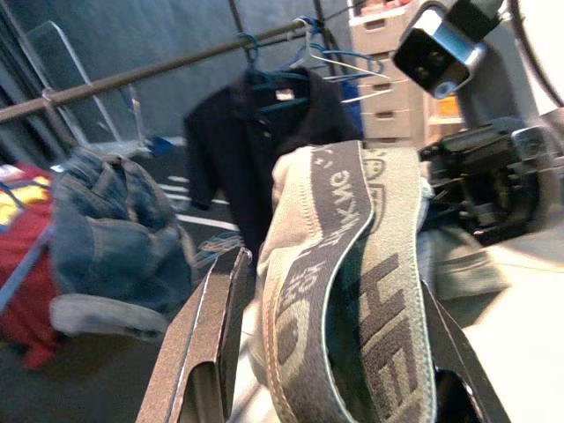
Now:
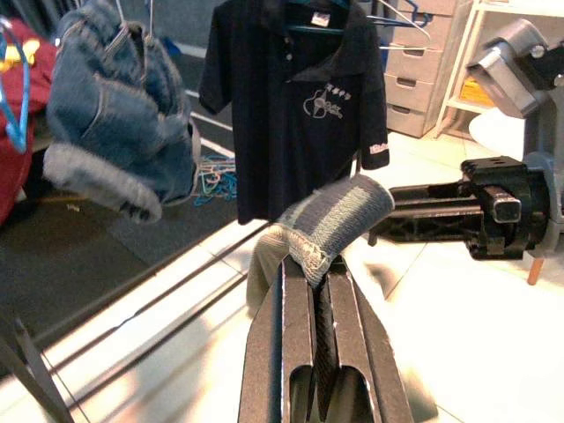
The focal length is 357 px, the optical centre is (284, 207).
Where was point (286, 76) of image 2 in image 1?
[269, 150]
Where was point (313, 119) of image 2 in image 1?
hidden
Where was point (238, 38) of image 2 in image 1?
[215, 131]
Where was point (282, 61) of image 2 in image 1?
[261, 139]
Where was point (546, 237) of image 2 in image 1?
moved
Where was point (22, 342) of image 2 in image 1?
out of view
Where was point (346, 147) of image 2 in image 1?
hidden
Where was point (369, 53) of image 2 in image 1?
[337, 108]
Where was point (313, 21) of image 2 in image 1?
[278, 98]
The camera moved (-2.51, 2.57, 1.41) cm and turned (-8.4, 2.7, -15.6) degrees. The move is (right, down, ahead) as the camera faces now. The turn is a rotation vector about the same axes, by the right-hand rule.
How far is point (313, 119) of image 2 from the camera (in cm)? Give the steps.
In image 1: hidden, so can't triangulate
Estimated depth ≈ 79.2 cm
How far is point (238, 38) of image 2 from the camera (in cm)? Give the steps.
In image 1: (215, 131)
Lens distortion: small
With the camera's turn undone = (215, 131) rotated by (8.4, -2.7, 15.6) degrees = (226, 54)
Disparity in y = 54 - 38 = 16 px
Pixels from centre = 54 - 207 = -153 px
Depth = (focal length · move down - pixels from centre · move ahead) / disparity = (357 · 2.57 - (-153) · 1.41) / 16 = (917.49 - (-215.73)) / 16 = 1133.22 / 16 = 70.8 cm
